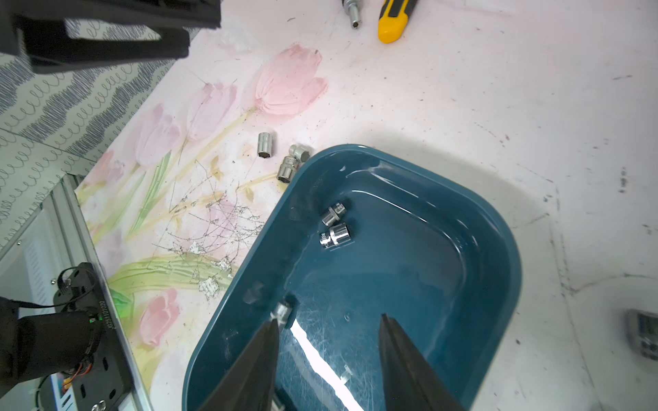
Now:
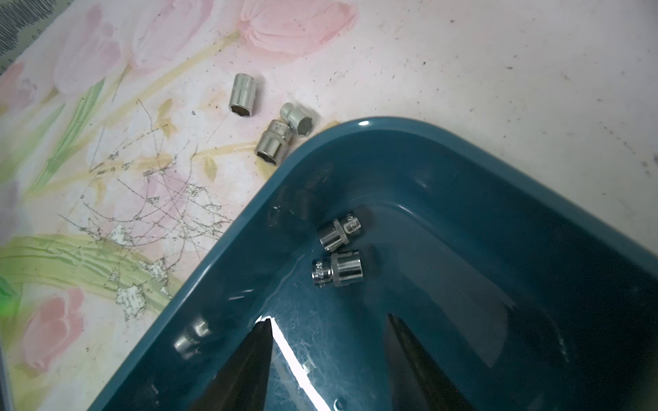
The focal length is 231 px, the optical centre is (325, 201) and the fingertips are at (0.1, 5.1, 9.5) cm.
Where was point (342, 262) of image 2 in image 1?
[336, 231]
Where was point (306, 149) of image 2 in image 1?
[301, 171]
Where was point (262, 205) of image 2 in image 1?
[280, 209]
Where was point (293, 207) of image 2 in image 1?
[303, 205]
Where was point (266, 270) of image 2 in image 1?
[291, 245]
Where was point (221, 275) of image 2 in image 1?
[263, 255]
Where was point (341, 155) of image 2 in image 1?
[325, 169]
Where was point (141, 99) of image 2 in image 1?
[197, 159]
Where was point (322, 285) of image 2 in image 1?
[327, 247]
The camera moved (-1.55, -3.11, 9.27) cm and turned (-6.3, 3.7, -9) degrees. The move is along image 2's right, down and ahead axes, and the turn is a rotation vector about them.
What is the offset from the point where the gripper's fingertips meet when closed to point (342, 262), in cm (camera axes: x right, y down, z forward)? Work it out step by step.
Match in image 1: (336, 231)
Lens distortion: small
Without the rotation = (336, 231) rotated by (6.3, -3.7, 9) degrees = (318, 206)
Disparity in y = 206 - 262 = -56 px
Pixels from centre = 206 - 201 = 5 px
Depth = (focal length * move down - pixels from centre * move ahead) / disparity = (231 * (-3.11) - 5 * 9.27) / (-56) = (-718.41 - 46.35) / (-56) = -764.76 / (-56) = 13.7 cm
Right of the camera ~ 1.0 cm
Down from the camera ~ 3.3 cm
From the fingertips = (right, down, depth) - fingertips = (1.0, 3.3, 13.7) - (0.1, 5.1, 9.5) = (0.9, -1.8, 4.2) cm
Is that point where the fingertips would close? no
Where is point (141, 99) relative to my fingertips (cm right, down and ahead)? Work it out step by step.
Match in image 1: (197, 159)
Lens distortion: small
Without the rotation = (197, 159) rotated by (6.3, -3.7, 9) degrees = (183, 108)
Disparity in x = 183 - 141 = 42 px
Pixels from centre = 183 - 325 = -142 px
Depth = (focal length * move right - pixels from centre * move ahead) / disparity = (231 * (-1.55) - (-142) * 9.27) / 42 = (-358.05 - (-1316.34)) / 42 = 958.29 / 42 = 22.8 cm
Right of the camera ~ -18.2 cm
Down from the camera ~ -9.5 cm
From the fingertips = (right, down, depth) - fingertips = (-18.2, -9.5, 22.8) - (0.1, 5.1, 9.5) = (-18.3, -14.6, 13.3) cm
Is that point where the fingertips would close? no
